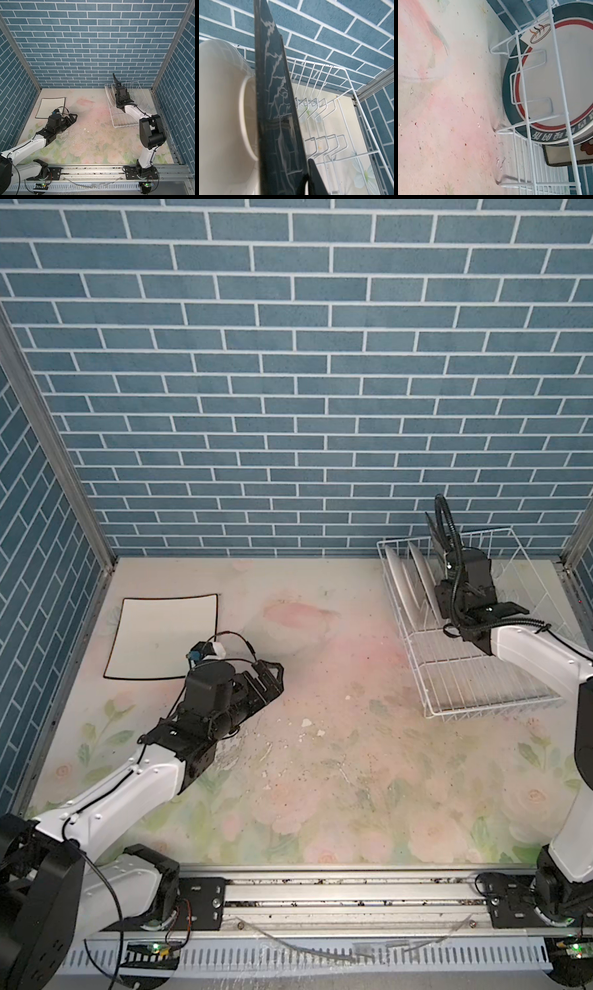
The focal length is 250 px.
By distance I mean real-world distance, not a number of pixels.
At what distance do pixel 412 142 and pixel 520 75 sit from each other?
0.810ft

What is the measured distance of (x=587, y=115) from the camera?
0.37m

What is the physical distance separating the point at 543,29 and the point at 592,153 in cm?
19.5

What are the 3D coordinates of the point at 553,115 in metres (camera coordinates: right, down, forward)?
(0.074, 0.025, 0.406)

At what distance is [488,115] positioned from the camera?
1.392 feet

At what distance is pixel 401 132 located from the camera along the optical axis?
0.24 meters

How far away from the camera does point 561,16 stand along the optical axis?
1.424ft

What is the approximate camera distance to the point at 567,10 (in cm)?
42.7

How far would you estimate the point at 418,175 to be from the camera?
10.04 inches

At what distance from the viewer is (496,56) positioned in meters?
0.50

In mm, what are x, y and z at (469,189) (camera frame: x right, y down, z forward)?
(-36, 115, 335)

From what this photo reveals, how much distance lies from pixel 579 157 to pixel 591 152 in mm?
19

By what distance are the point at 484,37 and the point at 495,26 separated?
65mm

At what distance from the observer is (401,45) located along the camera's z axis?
271 mm

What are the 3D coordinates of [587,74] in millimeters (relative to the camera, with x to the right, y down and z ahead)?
(109, -27, 386)

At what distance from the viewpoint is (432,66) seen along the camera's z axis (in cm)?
31.6
